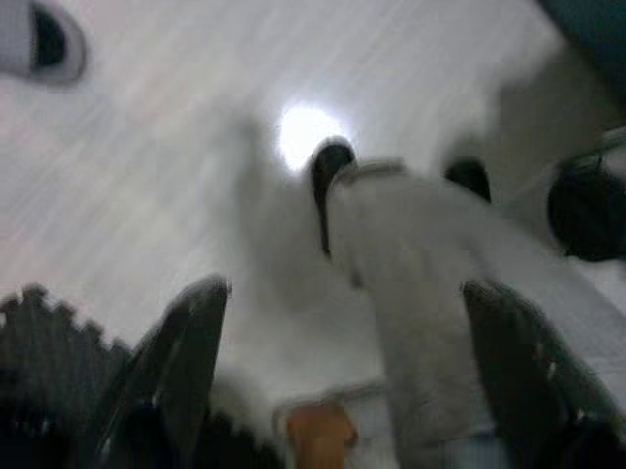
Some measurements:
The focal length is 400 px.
The 3D distance between the pale floor @ [147, 147] and the point at [473, 338] comes to 57.0 centimeters.
The segment joining the point at [282, 226] and the point at [36, 277] has a length of 37.0 centimeters.
The estimated depth of the point at [36, 277] from the camera is 58.4 centimeters.
distance from the point at [71, 22] to the point at [476, 86] is roughly 57.3 centimeters
Seen from the camera, the point at [473, 338] lies at a depth of 10.3 centimeters.
The point at [136, 38] is at a depth of 54.9 centimeters.
